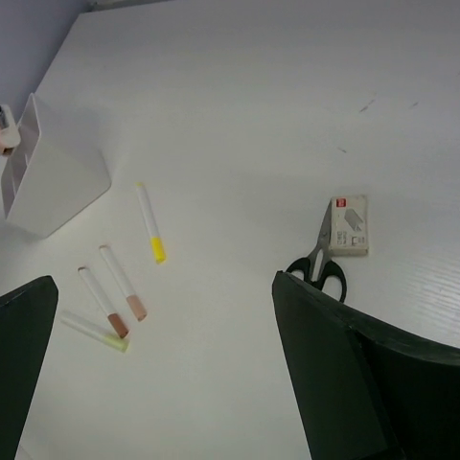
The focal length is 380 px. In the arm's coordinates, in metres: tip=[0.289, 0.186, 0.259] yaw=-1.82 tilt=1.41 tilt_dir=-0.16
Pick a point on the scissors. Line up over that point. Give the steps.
Scissors: pixel (330, 268)
Where the gripper would land: (309, 368)
Error right in the picture ≈ 0.035 m
Error up in the picture ≈ 0.083 m
Picture right, in the arm's axes = (cos(yaw), sin(yaw)) = (cos(-1.82), sin(-1.82)) = (-0.247, -0.969)
Picture up, in the arm's axes = (-sin(yaw), cos(yaw)) = (0.969, -0.247)
Move = error right × picture right + error up × picture up = 0.035 × (-0.247, -0.969) + 0.083 × (0.969, -0.247) = (0.072, -0.054) m
Target = tip + move = (0.289, 0.186) + (0.072, -0.054) = (0.361, 0.132) m
Distance to move = √(0.072² + (-0.054)²) = 0.090 m
Lined up before the move (within 0.02 m)? 0.090 ≥ 0.02, so no
